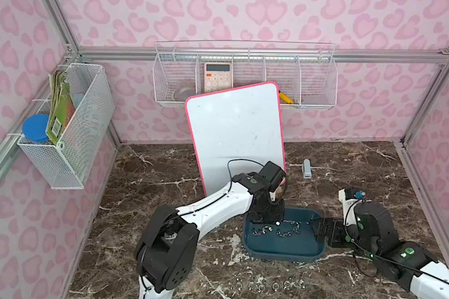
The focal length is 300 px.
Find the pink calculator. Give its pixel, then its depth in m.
(217, 74), 0.962 m
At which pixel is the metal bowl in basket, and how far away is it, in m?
(183, 93), 0.948 m
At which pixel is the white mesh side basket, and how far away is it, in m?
(81, 104), 0.793 m
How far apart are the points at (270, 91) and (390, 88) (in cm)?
48.9
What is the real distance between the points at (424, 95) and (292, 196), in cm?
60.8
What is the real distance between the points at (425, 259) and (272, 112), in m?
0.55
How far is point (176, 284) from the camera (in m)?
0.54
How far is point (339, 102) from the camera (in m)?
1.15
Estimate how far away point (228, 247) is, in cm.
94.5
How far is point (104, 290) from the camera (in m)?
0.86
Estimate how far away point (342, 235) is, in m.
0.71
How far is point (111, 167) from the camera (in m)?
1.20
